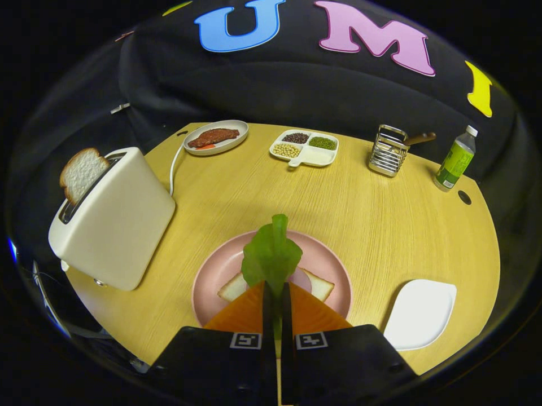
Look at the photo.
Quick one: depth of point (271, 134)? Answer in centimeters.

55.0 cm.

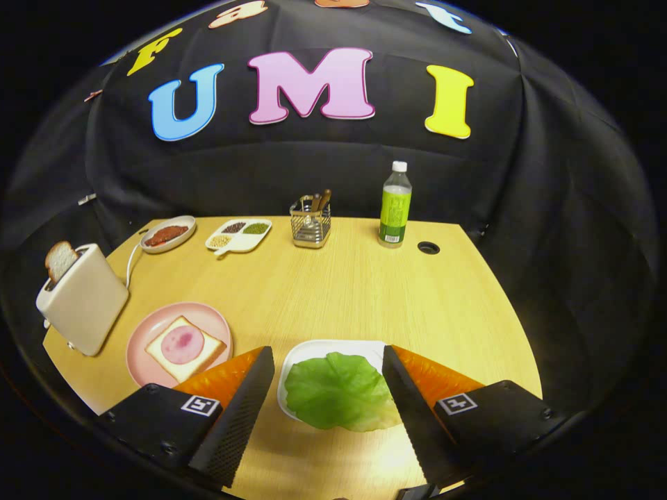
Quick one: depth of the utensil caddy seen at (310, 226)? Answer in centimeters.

50.6 cm.

